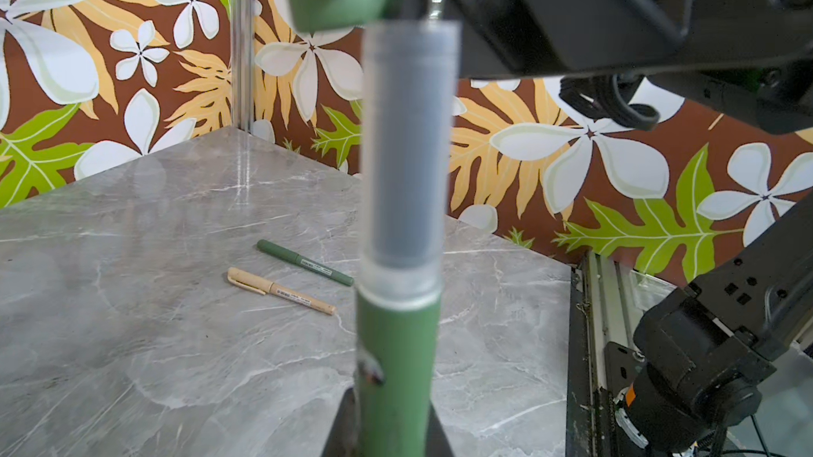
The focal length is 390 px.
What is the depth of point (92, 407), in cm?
32.6
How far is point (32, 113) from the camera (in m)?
0.504
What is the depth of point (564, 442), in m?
0.377
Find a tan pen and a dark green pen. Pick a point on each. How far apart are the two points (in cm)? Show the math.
Tan pen: at (248, 281), depth ≈ 46.2 cm
Dark green pen: at (275, 249), depth ≈ 51.8 cm
Offset across the image ≈ 3.2 cm
Depth offset = 51.8 - 46.2 = 5.6 cm
Distance = √(offset across the image² + depth offset²) = √(3.2² + 5.6²) = 6.4 cm
